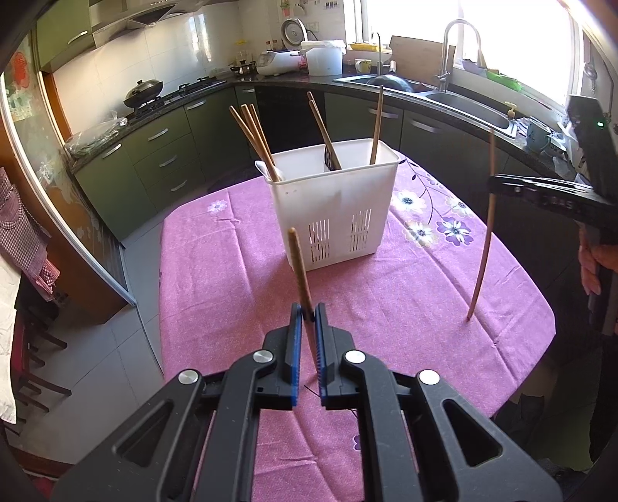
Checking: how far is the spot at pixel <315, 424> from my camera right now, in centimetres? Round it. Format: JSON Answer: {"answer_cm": 21}
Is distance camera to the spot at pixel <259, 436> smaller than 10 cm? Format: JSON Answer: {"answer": false}
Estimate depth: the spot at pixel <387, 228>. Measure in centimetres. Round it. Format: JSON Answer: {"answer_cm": 38}
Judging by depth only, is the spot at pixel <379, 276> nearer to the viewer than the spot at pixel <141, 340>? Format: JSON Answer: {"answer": true}
